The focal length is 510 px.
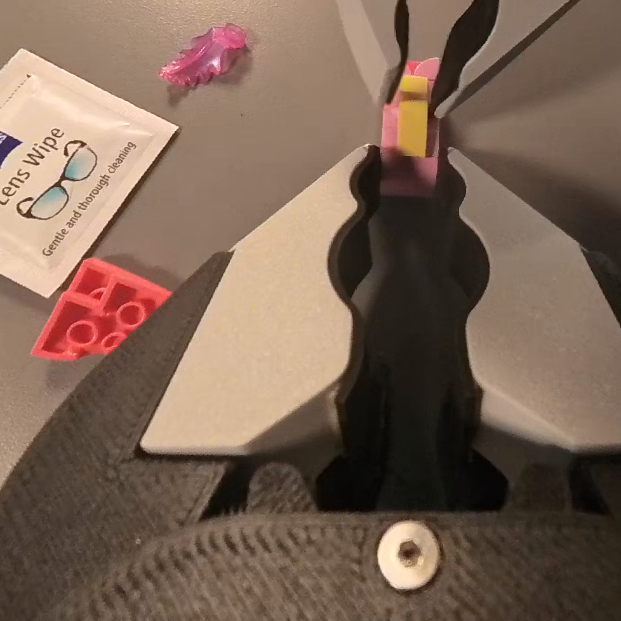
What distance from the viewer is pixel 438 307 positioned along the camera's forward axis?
143mm

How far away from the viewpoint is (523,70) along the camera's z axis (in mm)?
148

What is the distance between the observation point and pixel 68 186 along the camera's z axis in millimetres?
150

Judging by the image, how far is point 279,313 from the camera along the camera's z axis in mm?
86

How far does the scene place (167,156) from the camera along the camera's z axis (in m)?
0.151

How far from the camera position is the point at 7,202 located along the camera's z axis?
0.491ft

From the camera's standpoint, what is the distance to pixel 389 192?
0.143 m

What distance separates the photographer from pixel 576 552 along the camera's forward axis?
0.170ft

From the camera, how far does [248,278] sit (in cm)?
9.4

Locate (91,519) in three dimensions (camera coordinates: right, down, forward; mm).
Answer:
(-23, 21, 68)
